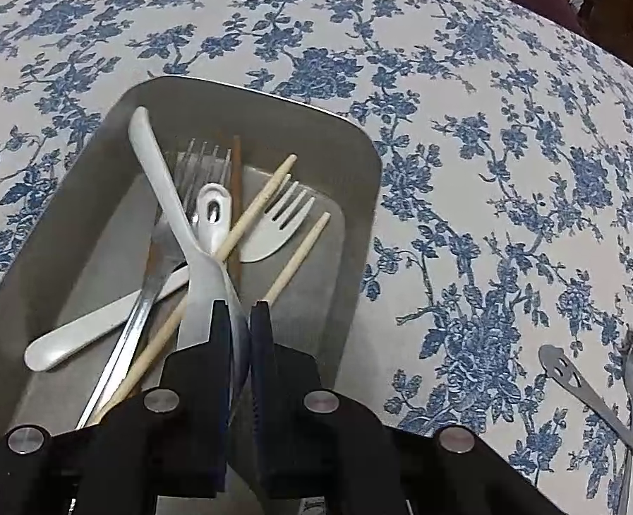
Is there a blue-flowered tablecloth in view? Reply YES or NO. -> YES
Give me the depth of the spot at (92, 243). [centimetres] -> 18.8 centimetres or so.
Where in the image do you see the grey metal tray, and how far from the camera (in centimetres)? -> (355, 157), 19.7 centimetres
